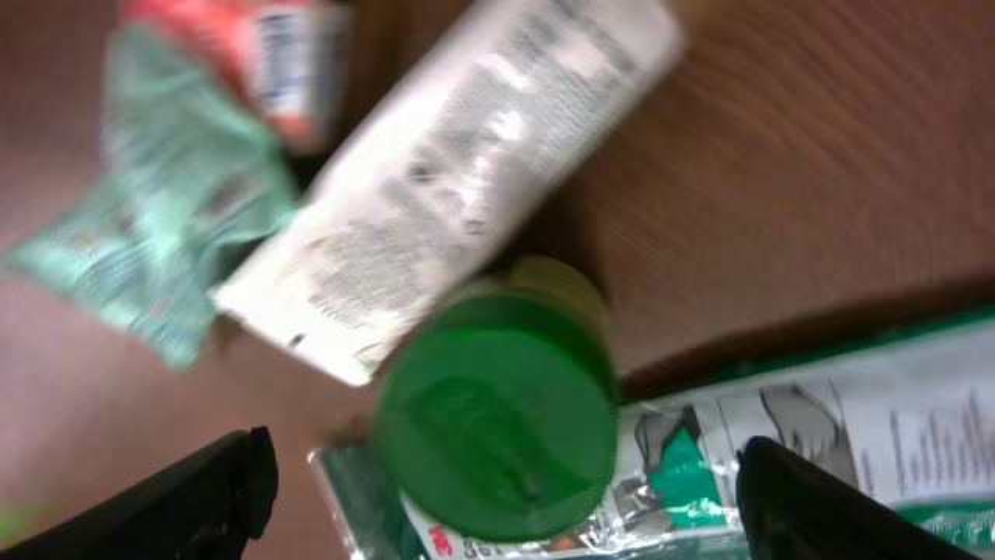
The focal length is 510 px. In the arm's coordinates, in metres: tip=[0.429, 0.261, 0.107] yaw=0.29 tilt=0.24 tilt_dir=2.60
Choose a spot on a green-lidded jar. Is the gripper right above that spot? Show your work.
Green-lidded jar: pixel (495, 434)
Spot straight below the gripper: (514, 386)
Offset right in the picture ≈ -0.005 m
Offset up in the picture ≈ -0.014 m
Picture right, in the arm's axes = (cos(yaw), sin(yaw)) = (cos(0.29), sin(0.29)) = (0.958, 0.286)
Picture up, in the arm's axes = (-sin(yaw), cos(yaw)) = (-0.286, 0.958)
Move = offset right * picture right + offset up * picture up = -0.005 * (0.958, 0.286) + (-0.014) * (-0.286, 0.958) = (-0.001, -0.015) m
Goal = tip + move = (0.429, 0.261) + (-0.001, -0.015) = (0.428, 0.246) m
Length of the move = sqrt((-0.001)^2 + (-0.015)^2) = 0.015 m
Lined up (within 0.02 m)? 0.015 < 0.02, so yes
